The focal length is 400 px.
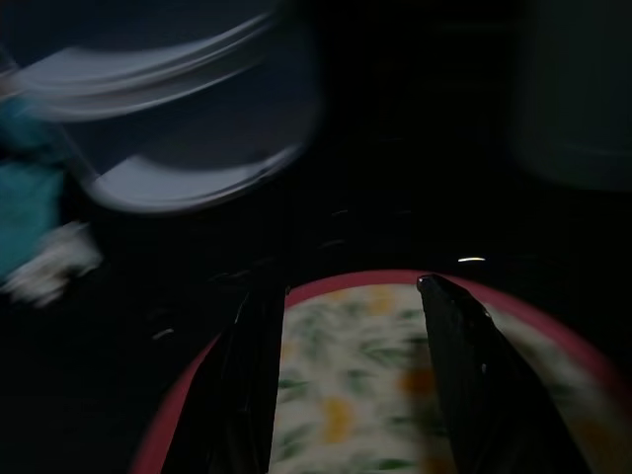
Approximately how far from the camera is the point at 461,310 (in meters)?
0.085

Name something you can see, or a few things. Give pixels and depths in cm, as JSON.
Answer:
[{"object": "plate", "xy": [396, 394], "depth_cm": 19.3}]

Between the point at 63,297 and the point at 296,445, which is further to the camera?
the point at 63,297

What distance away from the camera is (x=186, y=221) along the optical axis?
12.50 inches

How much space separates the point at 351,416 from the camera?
0.191 metres

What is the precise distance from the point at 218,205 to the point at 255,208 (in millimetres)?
34

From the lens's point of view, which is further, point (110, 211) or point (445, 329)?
point (110, 211)

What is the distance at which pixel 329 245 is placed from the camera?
0.269 metres

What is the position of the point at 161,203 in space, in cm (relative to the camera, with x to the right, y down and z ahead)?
(-13.1, -2.6, 32.8)

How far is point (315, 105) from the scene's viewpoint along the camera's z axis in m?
0.337

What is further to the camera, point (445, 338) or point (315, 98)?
point (315, 98)

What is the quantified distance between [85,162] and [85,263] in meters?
0.084

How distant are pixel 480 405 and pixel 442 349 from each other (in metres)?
0.019

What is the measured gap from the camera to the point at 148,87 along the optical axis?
0.263 metres

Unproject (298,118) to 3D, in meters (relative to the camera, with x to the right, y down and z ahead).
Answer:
(-0.017, -0.095, 0.328)

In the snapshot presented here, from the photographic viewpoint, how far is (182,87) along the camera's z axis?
263 mm

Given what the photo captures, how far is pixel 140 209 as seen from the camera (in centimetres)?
32.9
